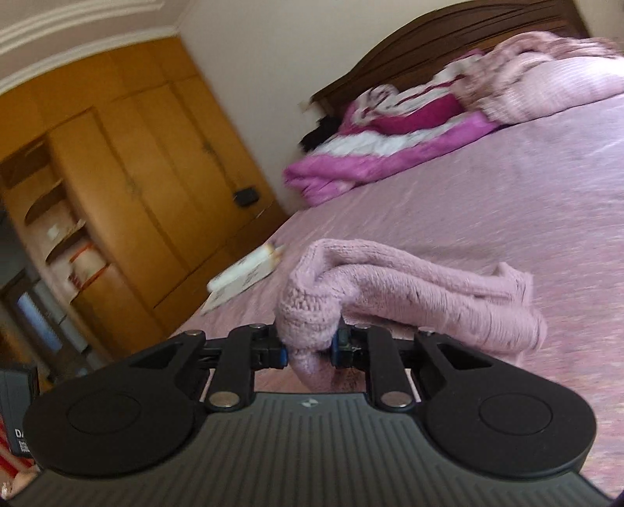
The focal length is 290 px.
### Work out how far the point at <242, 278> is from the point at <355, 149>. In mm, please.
They're about 812 millimetres apart.

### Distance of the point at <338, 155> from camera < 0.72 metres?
Nope.

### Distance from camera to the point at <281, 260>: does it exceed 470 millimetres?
Yep.

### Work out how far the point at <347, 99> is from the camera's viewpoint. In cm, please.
About 193.8 centimetres from the camera.

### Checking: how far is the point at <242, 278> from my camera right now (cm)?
It's about 90.2 centimetres away.

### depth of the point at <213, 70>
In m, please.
Approximately 2.353 metres.

